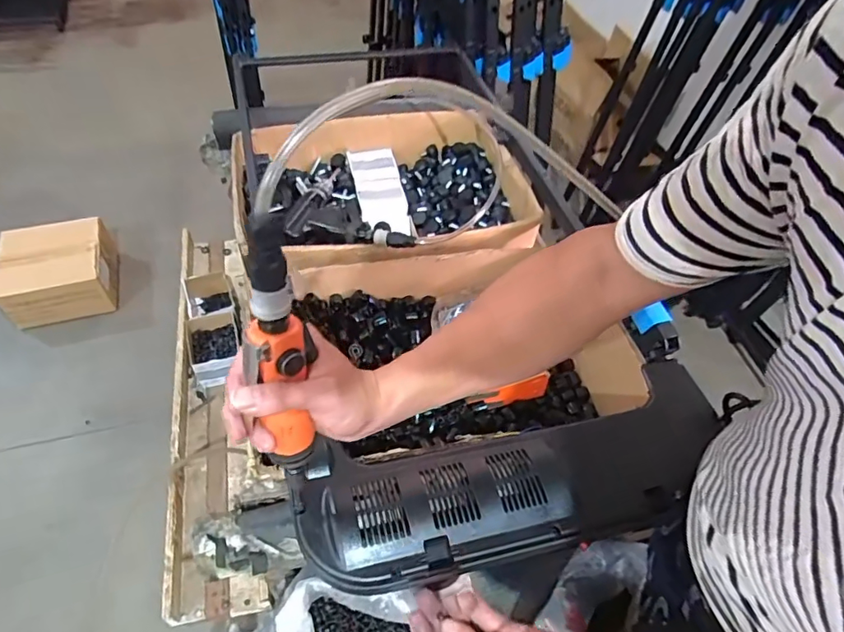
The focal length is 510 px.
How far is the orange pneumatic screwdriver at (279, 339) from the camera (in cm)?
35.4
